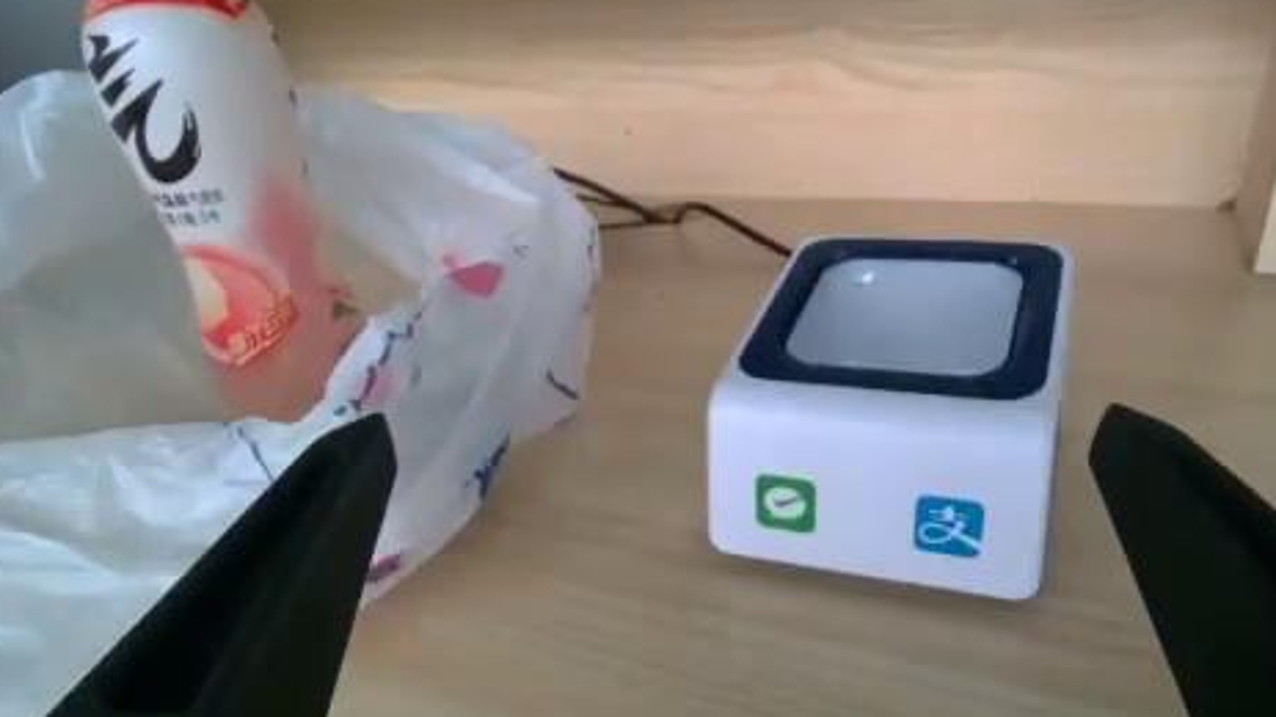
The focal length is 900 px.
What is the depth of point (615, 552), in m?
0.293
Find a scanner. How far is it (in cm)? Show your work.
Position in the image: (899, 453)
Edges: (711, 395), (1060, 424)
Apparent size = sqrt((1060 - 711)^2 + (424 - 395)^2) = 350 px
Actual size ≈ 9.5 cm
Depth = focal length * actual size / apparent size = 900 * 9.5 / 350 = 24.4 cm
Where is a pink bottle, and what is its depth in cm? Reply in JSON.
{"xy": [191, 172], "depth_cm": 32.2}
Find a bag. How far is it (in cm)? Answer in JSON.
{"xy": [81, 558], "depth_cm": 23.9}
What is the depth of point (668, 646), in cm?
25.5
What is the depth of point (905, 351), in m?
0.265
